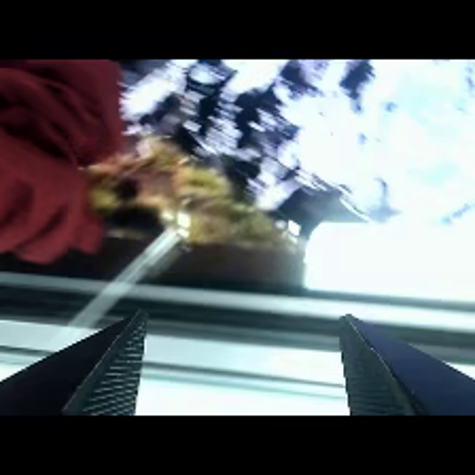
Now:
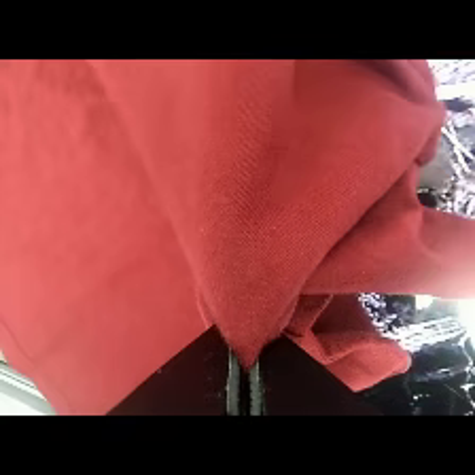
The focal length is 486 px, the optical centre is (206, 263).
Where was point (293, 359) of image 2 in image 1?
on the gripper
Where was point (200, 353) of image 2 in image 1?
on the gripper
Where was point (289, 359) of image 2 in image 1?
on the gripper
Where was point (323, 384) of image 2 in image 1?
on the gripper
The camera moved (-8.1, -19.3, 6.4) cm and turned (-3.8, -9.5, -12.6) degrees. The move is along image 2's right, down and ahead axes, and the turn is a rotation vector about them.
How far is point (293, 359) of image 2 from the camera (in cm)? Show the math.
Same point in image 1: it moves with the camera, so can't triangulate
Depth by eye ≈ 12.8 cm
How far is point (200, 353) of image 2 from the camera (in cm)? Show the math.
Same point in image 1: it moves with the camera, so can't triangulate
Depth by eye ≈ 13.3 cm
